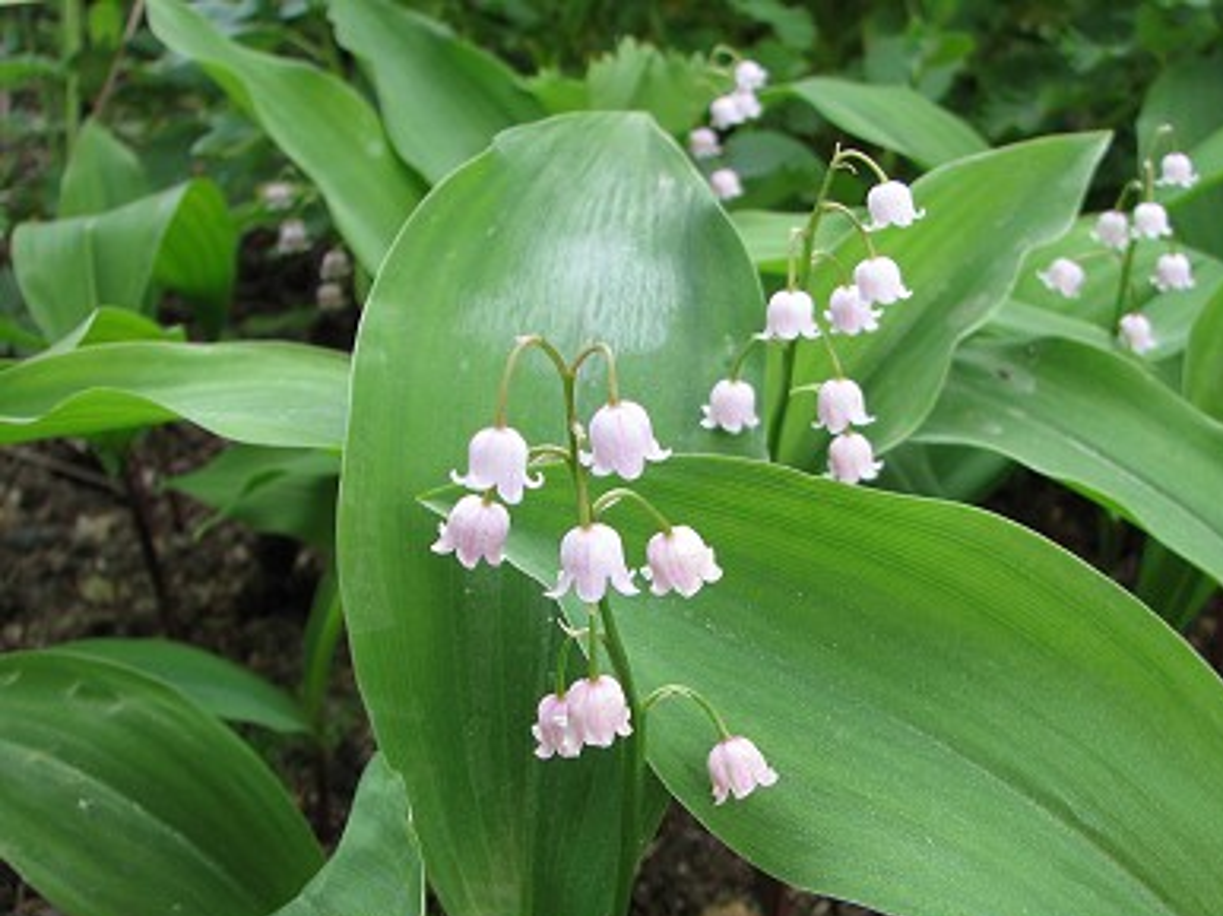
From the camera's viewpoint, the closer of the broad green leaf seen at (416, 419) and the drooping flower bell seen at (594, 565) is the drooping flower bell.
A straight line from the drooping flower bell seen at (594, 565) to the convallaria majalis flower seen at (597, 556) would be 0.1 cm long.
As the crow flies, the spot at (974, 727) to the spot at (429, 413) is 7.7 cm.
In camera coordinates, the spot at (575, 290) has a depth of 30.3 cm.
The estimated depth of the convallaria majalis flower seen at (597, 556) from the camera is 23.9 cm.
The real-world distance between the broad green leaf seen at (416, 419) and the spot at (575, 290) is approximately 3.0 cm.
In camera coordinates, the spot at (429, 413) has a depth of 28.7 cm.
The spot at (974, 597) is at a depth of 26.7 cm.
